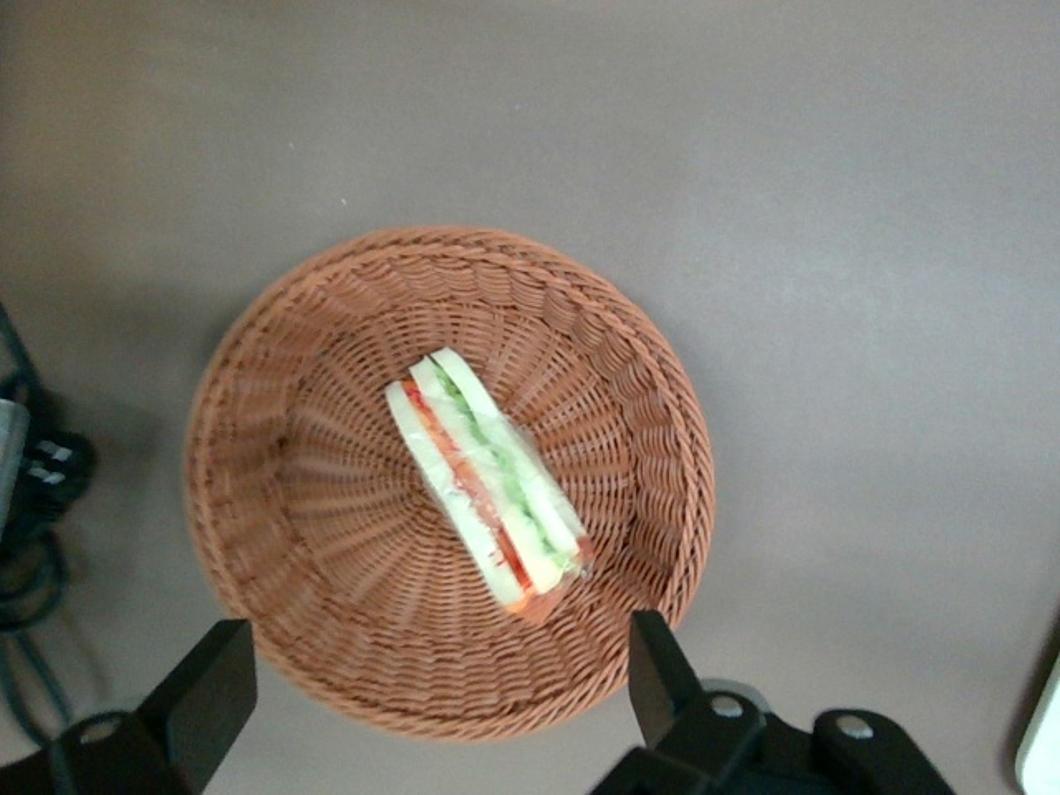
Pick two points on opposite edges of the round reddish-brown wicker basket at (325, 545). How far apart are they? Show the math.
True size: about 28.8 cm
Edge pixels: (280, 669), (616, 293)
Size in pixels = sqrt((616 - 280)^2 + (669 - 293)^2) = 504 px
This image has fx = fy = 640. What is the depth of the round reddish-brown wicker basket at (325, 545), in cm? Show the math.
Depth = focal length * true size / size in pixels = 640 * 28.8 / 504 = 36.6 cm
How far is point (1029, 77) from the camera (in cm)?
35.4
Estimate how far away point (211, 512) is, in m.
0.362
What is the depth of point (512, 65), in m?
0.363
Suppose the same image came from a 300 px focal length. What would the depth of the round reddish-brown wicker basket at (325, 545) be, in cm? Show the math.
Depth = focal length * true size / size in pixels = 300 * 28.8 / 504 = 17.1 cm
